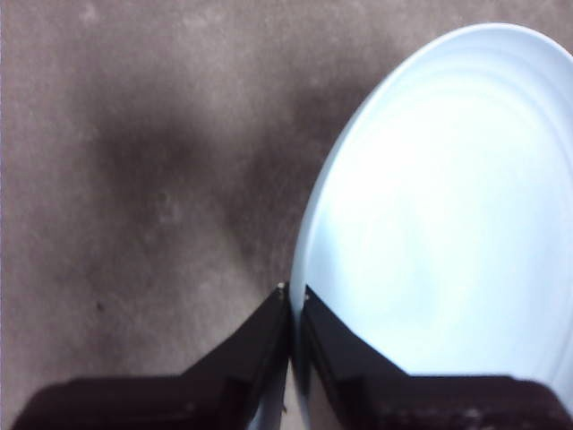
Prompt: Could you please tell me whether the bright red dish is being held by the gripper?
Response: The dish does appear to be held between the gripper's fingers, but it is pale bluish-white rather than bright red.

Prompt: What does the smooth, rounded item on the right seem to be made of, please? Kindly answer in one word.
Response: Plastic

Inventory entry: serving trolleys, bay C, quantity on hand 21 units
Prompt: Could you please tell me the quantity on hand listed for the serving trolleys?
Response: 21 units

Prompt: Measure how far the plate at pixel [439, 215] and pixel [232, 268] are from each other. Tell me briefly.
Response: About 13.2 cm, straight-line.

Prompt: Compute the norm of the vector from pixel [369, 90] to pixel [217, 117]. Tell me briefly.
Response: Close to 11.8 cm.

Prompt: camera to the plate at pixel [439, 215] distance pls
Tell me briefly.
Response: I'd estimate 17.9 cm.

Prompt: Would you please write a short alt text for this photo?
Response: A dark two-fingered gripper pinches the rim of a pale plate above a mottled brown surface.

